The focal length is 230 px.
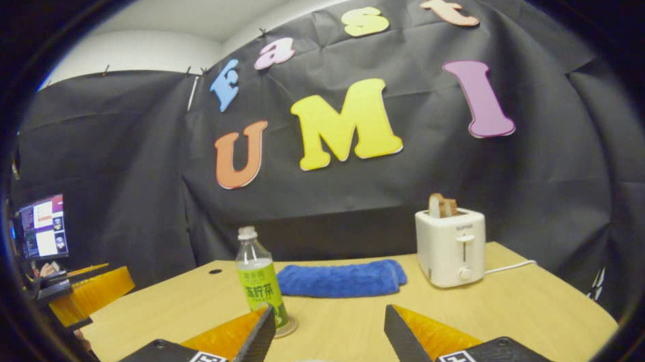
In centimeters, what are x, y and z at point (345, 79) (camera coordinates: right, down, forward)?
(8.0, -42.5, 72.8)

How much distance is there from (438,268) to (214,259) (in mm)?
964

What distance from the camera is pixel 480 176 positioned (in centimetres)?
50.9

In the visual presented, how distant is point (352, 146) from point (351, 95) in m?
0.21

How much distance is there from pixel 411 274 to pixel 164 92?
165.3cm

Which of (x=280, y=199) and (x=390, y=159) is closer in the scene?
(x=390, y=159)

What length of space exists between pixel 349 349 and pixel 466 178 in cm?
55.9

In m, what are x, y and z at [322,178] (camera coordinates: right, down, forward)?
(0.000, -0.008, 0.723)

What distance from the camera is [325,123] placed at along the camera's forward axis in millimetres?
743

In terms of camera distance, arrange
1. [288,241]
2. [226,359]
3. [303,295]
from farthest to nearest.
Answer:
[288,241] > [303,295] > [226,359]

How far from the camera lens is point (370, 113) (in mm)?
671

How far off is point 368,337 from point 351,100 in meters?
0.74

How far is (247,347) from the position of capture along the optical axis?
7.2 centimetres

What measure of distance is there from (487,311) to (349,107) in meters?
0.73

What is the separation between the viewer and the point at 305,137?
0.77m

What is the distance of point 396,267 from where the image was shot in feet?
1.63

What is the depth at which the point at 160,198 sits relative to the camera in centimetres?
90.1

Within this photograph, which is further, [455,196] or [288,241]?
[288,241]

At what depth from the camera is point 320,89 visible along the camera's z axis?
0.77 meters

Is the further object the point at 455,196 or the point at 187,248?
the point at 187,248

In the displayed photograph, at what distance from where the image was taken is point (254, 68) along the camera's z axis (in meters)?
0.97

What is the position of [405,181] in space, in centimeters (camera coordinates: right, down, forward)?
(23.8, -0.3, 60.7)

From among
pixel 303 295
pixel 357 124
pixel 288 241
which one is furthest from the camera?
pixel 288 241
